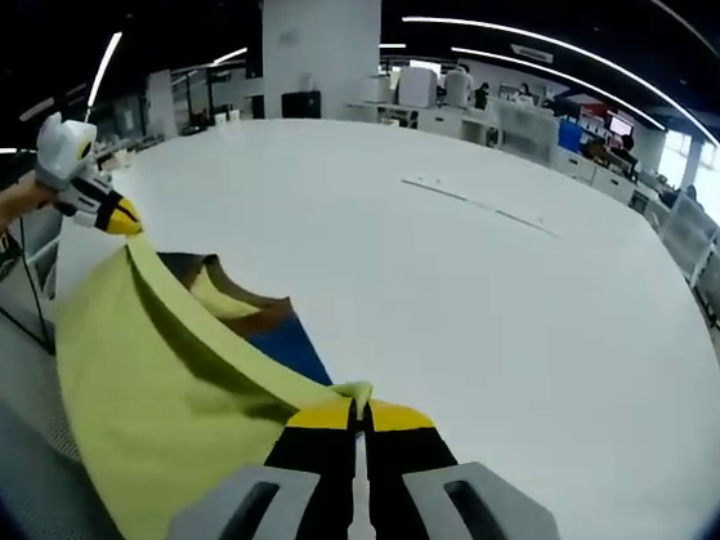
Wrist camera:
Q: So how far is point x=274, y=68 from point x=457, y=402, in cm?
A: 346.4 centimeters.
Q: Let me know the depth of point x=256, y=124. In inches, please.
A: 45.2 inches.
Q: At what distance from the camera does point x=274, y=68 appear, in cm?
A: 240.5 centimeters.
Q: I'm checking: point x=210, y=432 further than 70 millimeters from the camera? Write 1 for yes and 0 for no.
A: 1
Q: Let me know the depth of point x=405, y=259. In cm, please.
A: 28.2 centimeters.
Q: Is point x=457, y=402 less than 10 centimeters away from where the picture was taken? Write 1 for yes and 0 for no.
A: 0
